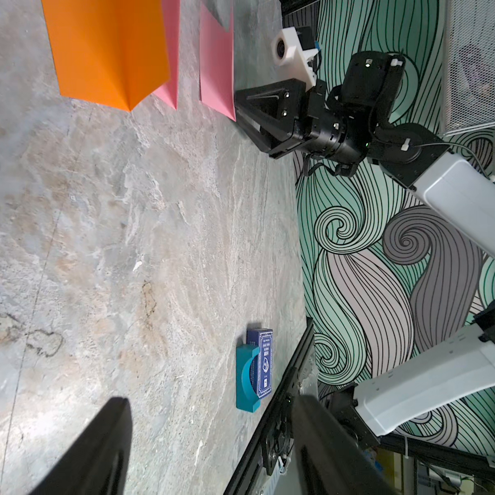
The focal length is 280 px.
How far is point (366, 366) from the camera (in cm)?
74.4
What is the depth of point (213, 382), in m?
0.326
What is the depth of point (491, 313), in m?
0.343
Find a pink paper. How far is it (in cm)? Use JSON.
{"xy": [215, 38], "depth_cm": 35.3}
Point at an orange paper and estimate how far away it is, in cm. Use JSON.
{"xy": [105, 35], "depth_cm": 20.9}
